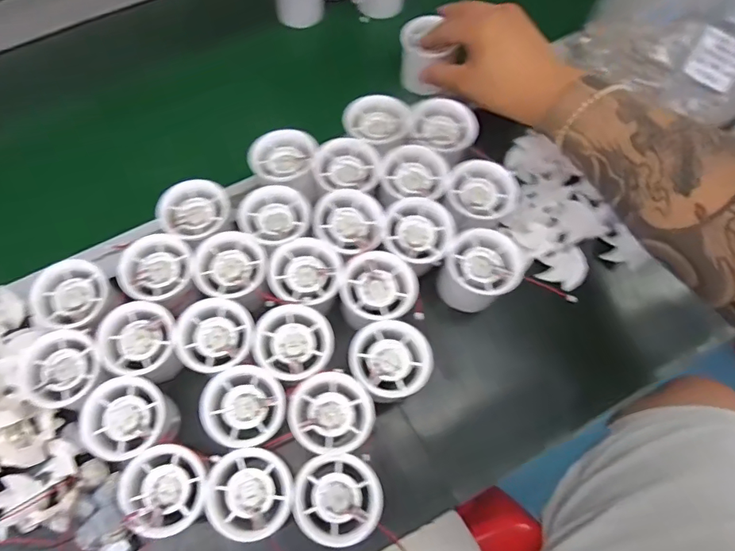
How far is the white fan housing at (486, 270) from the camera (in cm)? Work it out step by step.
Edge pixels: (439, 270), (526, 270)
True span ≈ 7.3 cm
Span in the image = 526 - 439 = 87 px
Focal length ≈ 470 px
Depth = focal length · true span / span in the image = 470 · 7.3 / 87 = 39.4 cm
